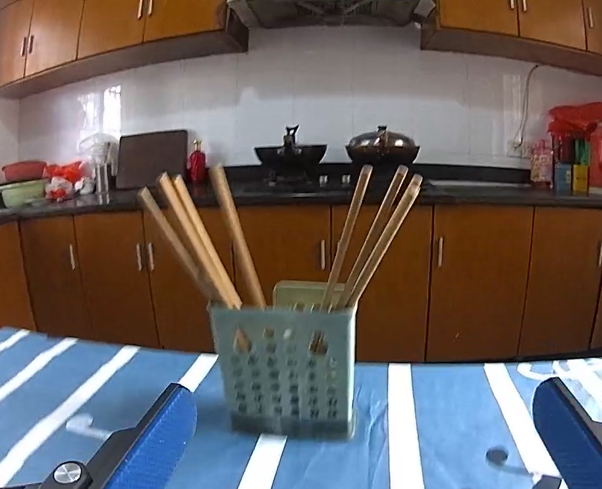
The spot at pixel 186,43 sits 5.6 ft from the camera.
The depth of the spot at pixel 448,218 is 4.7 ft.
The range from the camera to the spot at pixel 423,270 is 4.9 ft.
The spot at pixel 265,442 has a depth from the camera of 1.2 ft.
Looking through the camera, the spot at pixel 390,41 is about 6.1 ft away.
